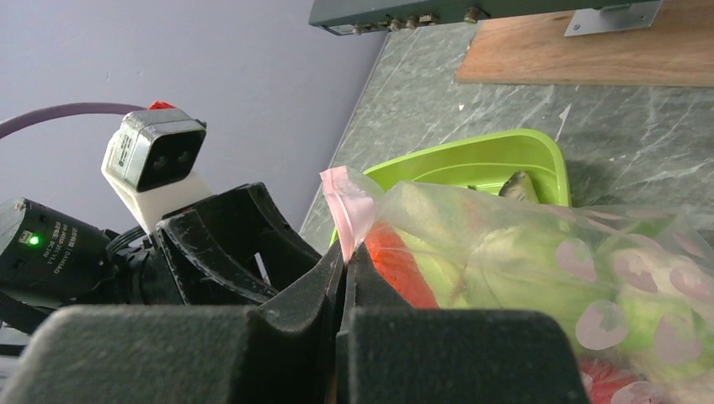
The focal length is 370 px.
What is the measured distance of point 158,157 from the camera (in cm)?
20.4

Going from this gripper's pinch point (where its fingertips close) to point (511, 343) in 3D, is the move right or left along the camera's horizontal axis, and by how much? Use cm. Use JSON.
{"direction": "right", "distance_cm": 1.8}

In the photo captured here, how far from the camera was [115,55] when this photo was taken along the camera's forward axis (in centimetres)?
63.8

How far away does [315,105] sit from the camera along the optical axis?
877 millimetres

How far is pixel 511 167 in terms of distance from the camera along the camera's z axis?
45.6cm

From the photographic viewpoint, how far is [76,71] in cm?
61.1

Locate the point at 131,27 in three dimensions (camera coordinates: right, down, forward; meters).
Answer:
(-0.413, -0.308, 0.644)

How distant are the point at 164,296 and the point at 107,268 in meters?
0.049

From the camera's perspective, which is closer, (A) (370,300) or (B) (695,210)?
(A) (370,300)

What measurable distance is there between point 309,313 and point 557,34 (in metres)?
0.561

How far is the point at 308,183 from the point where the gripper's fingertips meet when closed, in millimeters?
769

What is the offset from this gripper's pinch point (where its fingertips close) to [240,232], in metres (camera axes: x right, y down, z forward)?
(-0.076, 0.003, 0.092)

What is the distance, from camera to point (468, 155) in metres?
0.474

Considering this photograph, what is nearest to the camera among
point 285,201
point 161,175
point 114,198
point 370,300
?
point 370,300

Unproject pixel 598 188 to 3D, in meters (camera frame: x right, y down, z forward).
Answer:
(0.254, -0.012, 0.392)

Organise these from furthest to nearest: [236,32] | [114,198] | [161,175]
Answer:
[236,32] > [114,198] > [161,175]

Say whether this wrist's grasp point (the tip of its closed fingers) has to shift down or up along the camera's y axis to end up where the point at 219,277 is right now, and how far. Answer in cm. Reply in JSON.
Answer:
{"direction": "down", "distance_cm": 2.1}

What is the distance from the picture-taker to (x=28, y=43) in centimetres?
57.2

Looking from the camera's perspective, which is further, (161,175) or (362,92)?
(362,92)

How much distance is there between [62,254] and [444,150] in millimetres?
404

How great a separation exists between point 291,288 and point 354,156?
71.4 centimetres

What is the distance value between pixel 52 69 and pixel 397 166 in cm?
58.8

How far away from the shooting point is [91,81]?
2.049 feet

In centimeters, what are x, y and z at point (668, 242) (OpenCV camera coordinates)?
(26.5, 3.7, 31.4)

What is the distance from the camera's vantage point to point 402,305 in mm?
82

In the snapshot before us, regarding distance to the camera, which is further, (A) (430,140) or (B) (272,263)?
(A) (430,140)

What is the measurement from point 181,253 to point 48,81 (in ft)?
2.041
